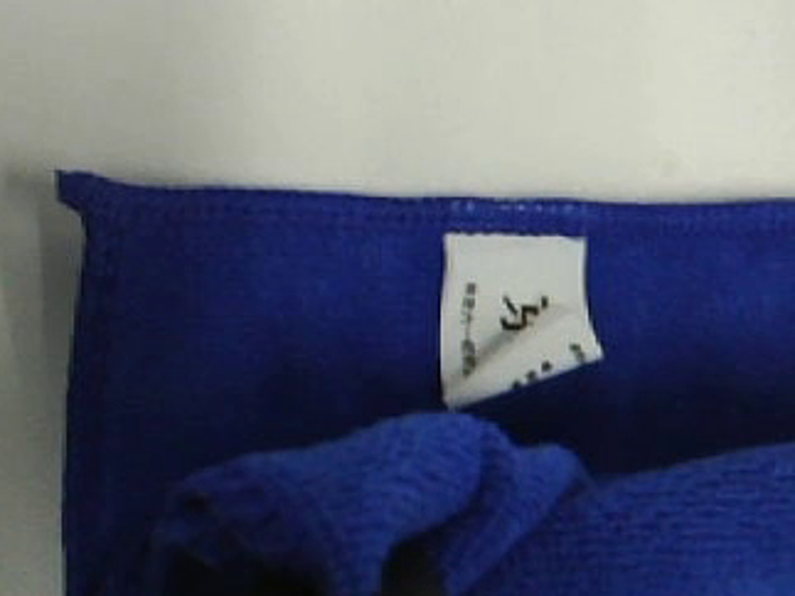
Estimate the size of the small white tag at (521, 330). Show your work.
Physical size ≈ 2.4 cm
Endpoints: (521, 235), (521, 385)
Apparent size = 385 − 235 = 150 px
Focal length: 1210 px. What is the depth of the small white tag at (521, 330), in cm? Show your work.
Distance = focal length × physical size / apparent size = 1210 × 2.4 / 150 = 19.4 cm
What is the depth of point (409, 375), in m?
0.19
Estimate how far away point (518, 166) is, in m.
0.20
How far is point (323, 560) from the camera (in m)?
0.11
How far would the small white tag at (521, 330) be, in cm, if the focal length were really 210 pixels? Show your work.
Distance = focal length × physical size / apparent size = 210 × 2.4 / 150 = 3.4 cm
